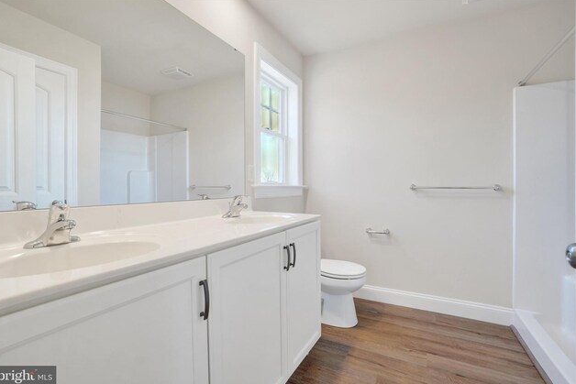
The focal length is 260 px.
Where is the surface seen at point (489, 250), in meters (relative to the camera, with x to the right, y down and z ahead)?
(1.53, 0.45, 2.03)

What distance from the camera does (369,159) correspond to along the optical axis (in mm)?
2411

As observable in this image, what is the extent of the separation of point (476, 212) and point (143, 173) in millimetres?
2301

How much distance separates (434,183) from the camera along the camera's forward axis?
85.5 inches

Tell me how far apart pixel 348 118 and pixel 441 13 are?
39.8 inches

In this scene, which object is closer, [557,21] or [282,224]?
[282,224]

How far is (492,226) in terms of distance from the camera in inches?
79.5

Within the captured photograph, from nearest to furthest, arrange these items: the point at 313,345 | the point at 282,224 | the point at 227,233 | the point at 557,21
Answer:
the point at 227,233 → the point at 282,224 → the point at 313,345 → the point at 557,21

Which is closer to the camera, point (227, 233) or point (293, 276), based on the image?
point (227, 233)

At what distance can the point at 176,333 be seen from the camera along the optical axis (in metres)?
0.73

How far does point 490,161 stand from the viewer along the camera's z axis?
2006 mm

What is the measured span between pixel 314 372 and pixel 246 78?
6.22 ft

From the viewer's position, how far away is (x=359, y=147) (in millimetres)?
2451

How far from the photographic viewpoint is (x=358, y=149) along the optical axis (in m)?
2.46

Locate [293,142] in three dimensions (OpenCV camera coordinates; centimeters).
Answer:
(5, -49, 261)

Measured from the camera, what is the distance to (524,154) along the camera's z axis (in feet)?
6.17

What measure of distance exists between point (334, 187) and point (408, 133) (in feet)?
2.62

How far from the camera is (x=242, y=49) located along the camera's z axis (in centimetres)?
183

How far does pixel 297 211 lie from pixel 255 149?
876 mm

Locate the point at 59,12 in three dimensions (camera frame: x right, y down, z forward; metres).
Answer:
(-0.84, -0.66, 0.97)

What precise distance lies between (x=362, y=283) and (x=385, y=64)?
1.87 metres

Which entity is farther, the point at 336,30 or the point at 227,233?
the point at 336,30

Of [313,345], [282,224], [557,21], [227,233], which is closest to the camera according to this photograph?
[227,233]
